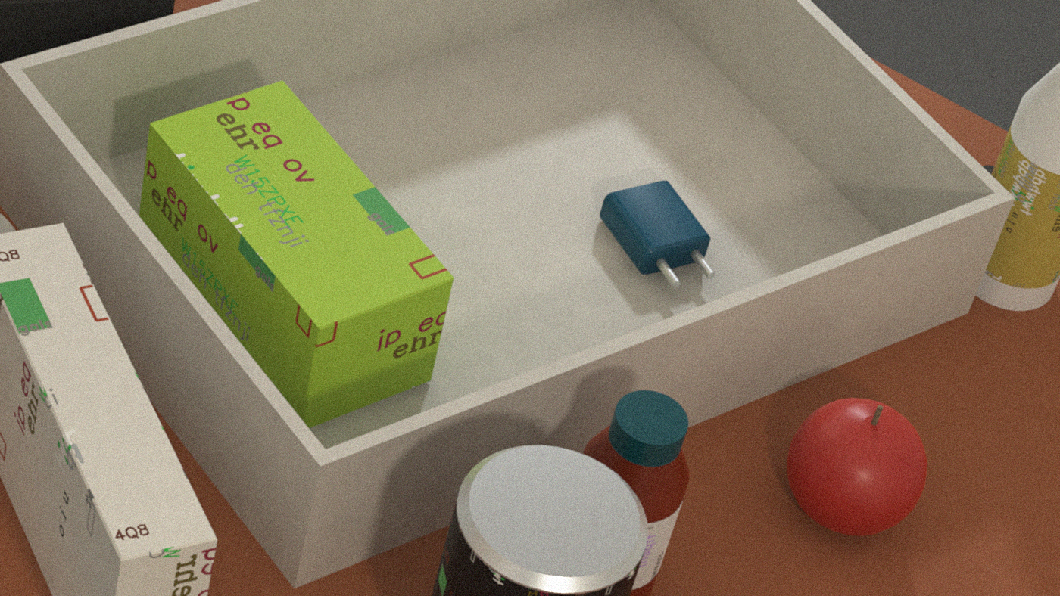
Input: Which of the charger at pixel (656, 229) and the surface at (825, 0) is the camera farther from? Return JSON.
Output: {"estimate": "surface at (825, 0)"}
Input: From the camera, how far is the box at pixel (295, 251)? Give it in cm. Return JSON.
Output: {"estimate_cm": 130}
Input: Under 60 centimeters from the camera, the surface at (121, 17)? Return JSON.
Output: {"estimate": false}
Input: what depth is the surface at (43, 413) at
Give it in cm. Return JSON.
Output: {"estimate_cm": 119}
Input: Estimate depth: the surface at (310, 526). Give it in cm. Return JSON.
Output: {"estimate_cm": 123}
